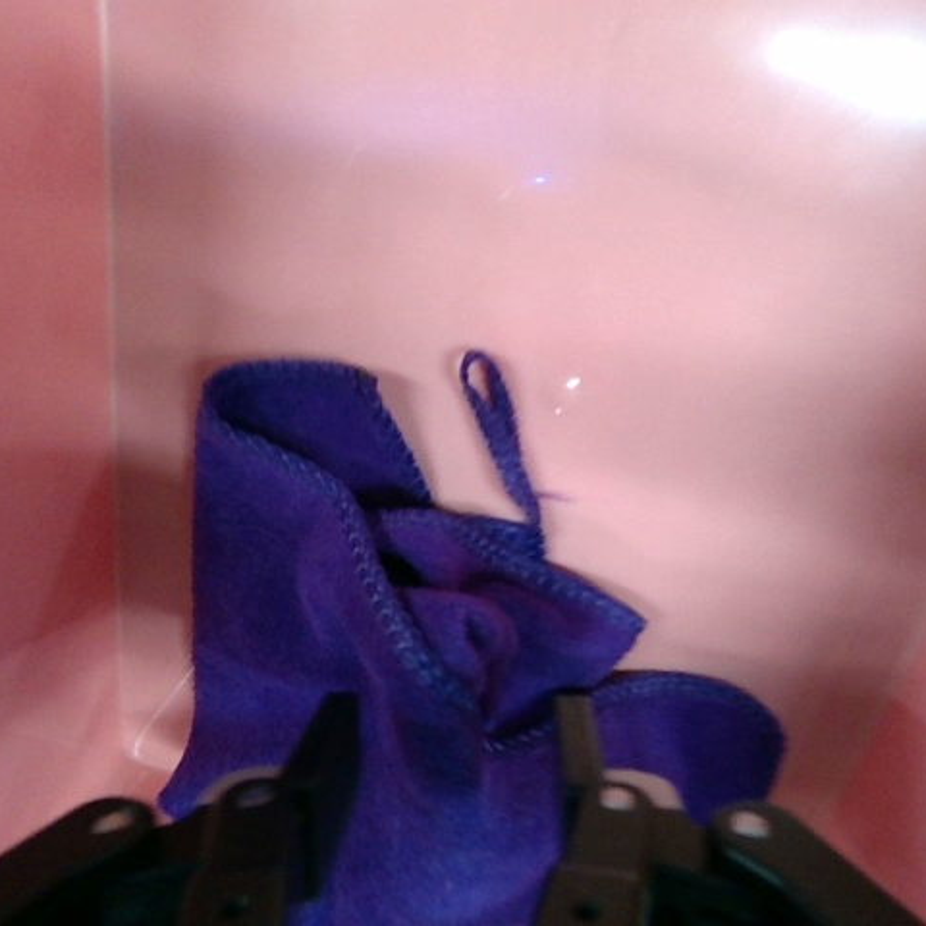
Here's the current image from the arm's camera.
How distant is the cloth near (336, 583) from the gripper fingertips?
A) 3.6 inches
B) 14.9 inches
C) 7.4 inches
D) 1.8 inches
D
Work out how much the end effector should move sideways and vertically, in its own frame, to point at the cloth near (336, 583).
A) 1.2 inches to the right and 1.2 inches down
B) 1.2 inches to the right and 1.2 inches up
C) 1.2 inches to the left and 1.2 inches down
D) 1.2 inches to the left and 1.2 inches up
D
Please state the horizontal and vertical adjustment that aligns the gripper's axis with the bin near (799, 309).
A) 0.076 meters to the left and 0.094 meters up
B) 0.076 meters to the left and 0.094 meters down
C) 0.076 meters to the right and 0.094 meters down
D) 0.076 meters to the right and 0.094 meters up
D
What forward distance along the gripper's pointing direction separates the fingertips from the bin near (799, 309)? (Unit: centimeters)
1.4 centimeters
